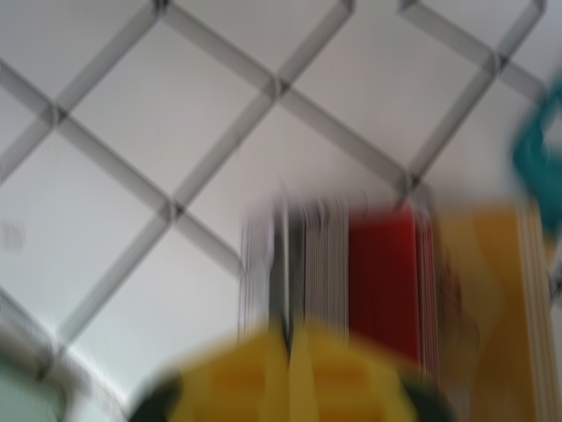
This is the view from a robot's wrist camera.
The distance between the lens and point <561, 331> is 7 inches.
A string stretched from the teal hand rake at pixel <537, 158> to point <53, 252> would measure 11 inches.
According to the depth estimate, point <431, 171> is 8 inches from the camera.
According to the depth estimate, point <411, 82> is 9 inches from the camera.
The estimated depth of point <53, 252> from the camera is 8 inches.
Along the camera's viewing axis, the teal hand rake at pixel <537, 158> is 8 inches out.
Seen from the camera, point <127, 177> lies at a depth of 8 inches.
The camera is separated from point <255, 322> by 8 inches.
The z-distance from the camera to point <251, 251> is 8 inches.
